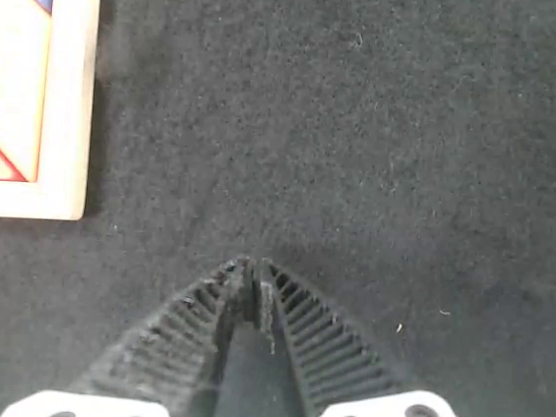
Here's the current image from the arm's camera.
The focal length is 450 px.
Operator: Distance of the spot at column 211, row 165 from the lens?
a) 13.9 cm
b) 3.6 cm
c) 5.6 cm
d) 8.8 cm
Robot: a)
Operator: Can you tell how far the spot at column 281, row 34 is from the camera?
a) 8.3 cm
b) 14.2 cm
c) 24.3 cm
d) 41.7 cm
Robot: b)
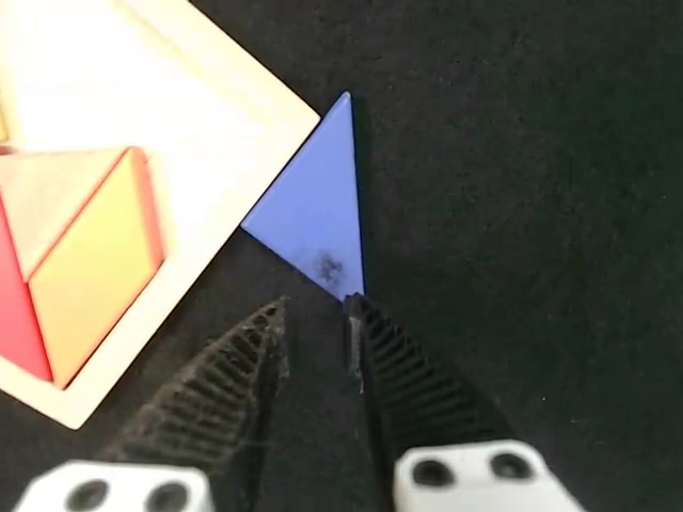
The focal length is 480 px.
Operator: Distance of the spot at column 378, row 101 from the lens?
a) 1.8 cm
b) 7.2 cm
c) 3.6 cm
d) 14.5 cm
Robot: d)
Operator: Can you tell how far the blue-violet triangle at column 314, row 208 is from the camera?
a) 68.5 cm
b) 31.3 cm
c) 14.3 cm
d) 6.5 cm
Robot: c)
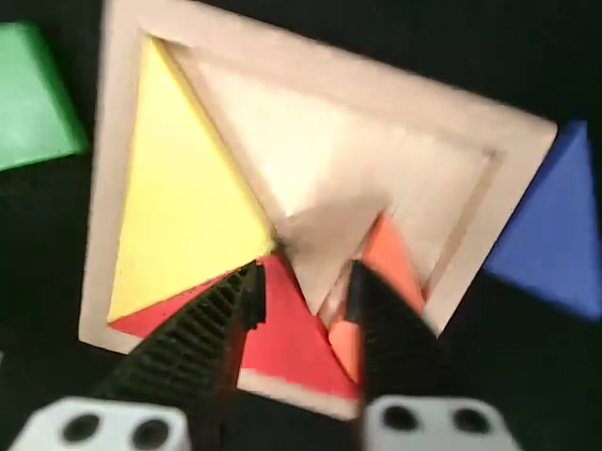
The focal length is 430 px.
Operator: Distance of the square wooden tray at column 121, row 141 from the lens?
a) 13.1 cm
b) 21.3 cm
Robot: a)
Operator: Can you tell how far the yellow triangle at column 188, row 217 is from the camera?
a) 24.8 cm
b) 13.9 cm
Robot: b)
